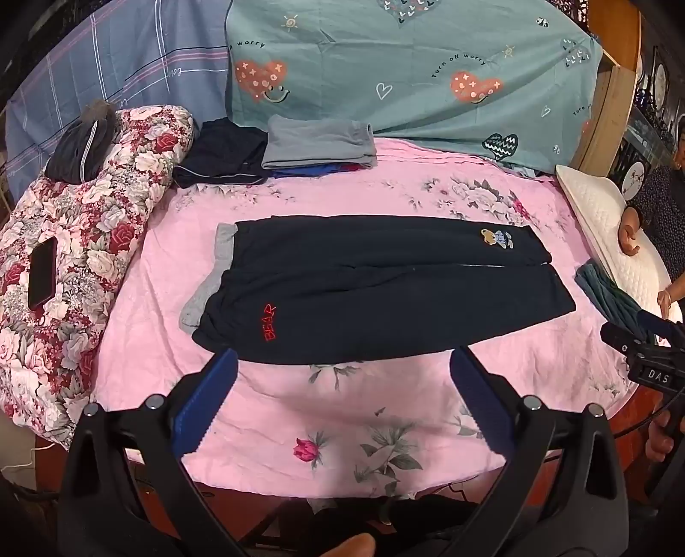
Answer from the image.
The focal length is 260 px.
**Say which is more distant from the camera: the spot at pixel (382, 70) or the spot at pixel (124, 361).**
The spot at pixel (382, 70).

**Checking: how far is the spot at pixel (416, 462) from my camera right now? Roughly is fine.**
23 cm.

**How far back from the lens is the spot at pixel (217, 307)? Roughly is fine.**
33 cm.

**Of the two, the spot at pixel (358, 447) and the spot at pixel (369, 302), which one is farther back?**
The spot at pixel (369, 302).

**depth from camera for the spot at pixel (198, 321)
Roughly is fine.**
32 cm.

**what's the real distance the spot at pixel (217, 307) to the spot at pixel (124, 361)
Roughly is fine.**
19 cm.

